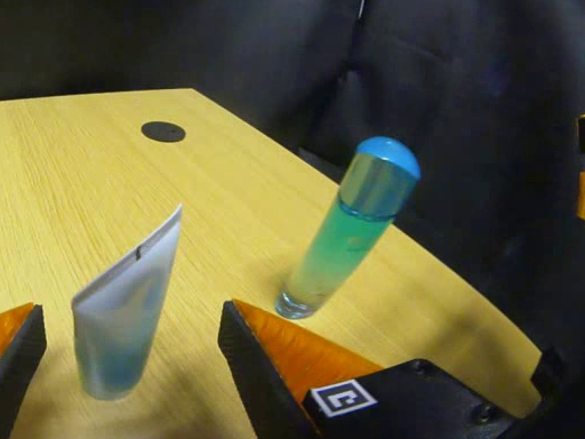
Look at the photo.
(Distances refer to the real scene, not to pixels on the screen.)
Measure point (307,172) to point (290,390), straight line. Straight line: 34.2 centimetres.
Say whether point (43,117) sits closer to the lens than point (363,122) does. Yes
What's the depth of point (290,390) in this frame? Estimated at 9.5 centimetres.
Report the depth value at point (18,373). Around 8.5 centimetres.
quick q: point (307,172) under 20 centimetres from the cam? No
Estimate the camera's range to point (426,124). 67.6 centimetres from the camera.
